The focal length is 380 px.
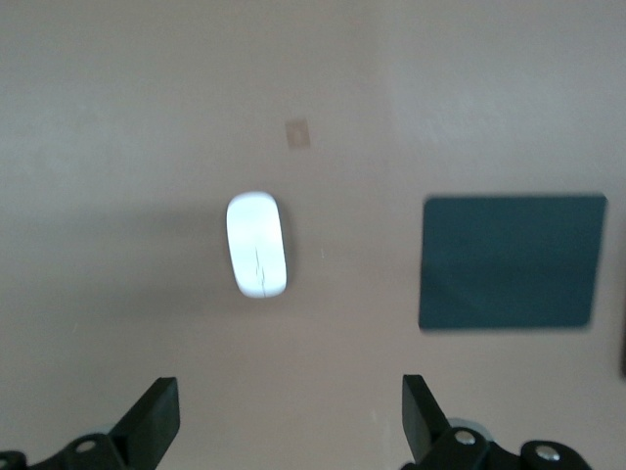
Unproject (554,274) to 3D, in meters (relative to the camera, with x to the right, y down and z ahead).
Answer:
(0.275, 0.041, 0.435)

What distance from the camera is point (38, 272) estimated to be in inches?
17.04

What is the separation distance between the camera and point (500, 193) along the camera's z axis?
41.4 cm

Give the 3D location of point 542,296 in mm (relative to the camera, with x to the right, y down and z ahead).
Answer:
(265, 67, 440)

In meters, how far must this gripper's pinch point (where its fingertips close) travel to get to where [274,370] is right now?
0.31

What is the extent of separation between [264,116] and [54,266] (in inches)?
11.67

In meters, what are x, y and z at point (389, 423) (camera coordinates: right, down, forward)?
(0.093, 0.232, 0.475)

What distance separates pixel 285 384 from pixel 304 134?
296 mm

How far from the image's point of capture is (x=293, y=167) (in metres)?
0.41

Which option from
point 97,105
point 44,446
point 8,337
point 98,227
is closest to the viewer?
point 97,105

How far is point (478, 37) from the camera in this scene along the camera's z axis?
1.245ft

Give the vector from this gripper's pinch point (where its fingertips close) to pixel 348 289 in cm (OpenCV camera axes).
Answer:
(4.8, -0.4, 27.4)

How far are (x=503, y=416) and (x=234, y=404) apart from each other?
0.34m

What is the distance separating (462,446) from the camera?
100 mm

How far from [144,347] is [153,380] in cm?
4.5

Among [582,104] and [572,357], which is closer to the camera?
[582,104]

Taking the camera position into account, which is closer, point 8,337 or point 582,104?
point 582,104

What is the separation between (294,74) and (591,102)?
31.1 cm

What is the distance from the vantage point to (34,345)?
452 mm

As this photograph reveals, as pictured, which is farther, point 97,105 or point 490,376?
point 490,376

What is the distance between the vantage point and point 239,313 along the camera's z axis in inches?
17.52

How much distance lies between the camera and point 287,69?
0.39 m

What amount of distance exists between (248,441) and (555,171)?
0.48 m

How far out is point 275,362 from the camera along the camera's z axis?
45.8 centimetres

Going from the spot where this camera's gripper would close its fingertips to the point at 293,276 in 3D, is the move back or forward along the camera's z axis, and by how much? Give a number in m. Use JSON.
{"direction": "forward", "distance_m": 0.271}

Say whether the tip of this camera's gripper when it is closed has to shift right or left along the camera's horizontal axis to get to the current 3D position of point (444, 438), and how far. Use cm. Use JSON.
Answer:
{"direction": "right", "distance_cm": 4.6}

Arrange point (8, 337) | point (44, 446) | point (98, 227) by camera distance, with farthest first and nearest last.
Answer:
point (44, 446)
point (8, 337)
point (98, 227)
